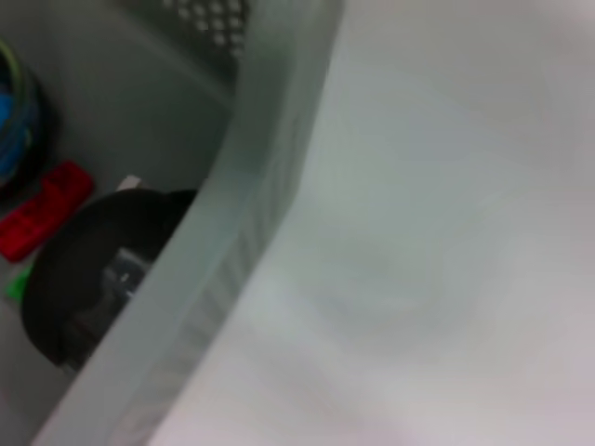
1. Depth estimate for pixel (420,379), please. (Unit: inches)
10.2 in
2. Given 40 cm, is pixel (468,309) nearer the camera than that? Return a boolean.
true
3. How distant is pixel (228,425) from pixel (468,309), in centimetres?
12.1 cm
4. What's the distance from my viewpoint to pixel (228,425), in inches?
9.8 in
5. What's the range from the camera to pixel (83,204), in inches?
10.4 in
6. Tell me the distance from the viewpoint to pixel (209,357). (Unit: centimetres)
25.5 cm
